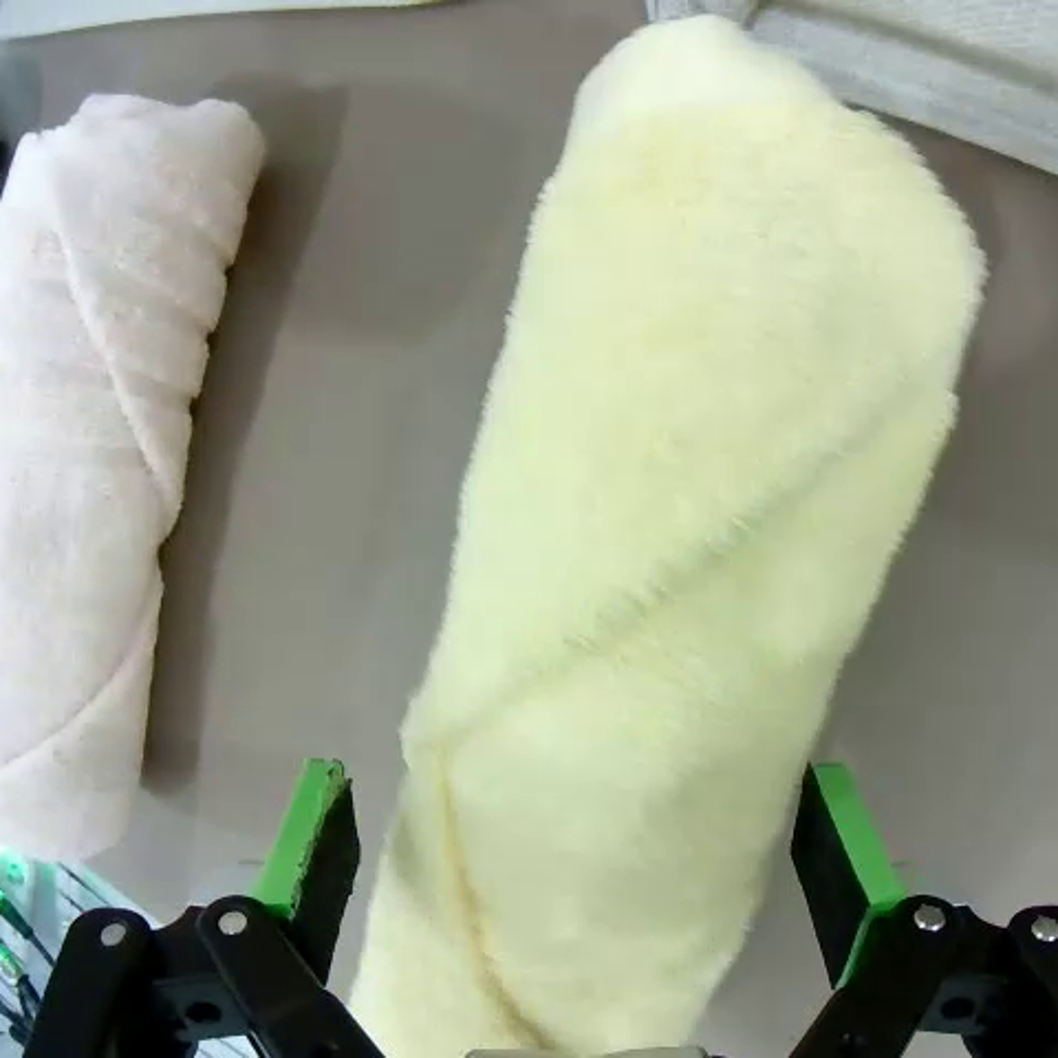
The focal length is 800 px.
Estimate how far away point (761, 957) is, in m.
0.193
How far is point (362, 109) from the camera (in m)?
0.183
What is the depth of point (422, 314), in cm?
18.8
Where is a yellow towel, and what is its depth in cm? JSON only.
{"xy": [673, 552], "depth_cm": 10.0}
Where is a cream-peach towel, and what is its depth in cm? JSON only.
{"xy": [69, 488], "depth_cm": 16.4}
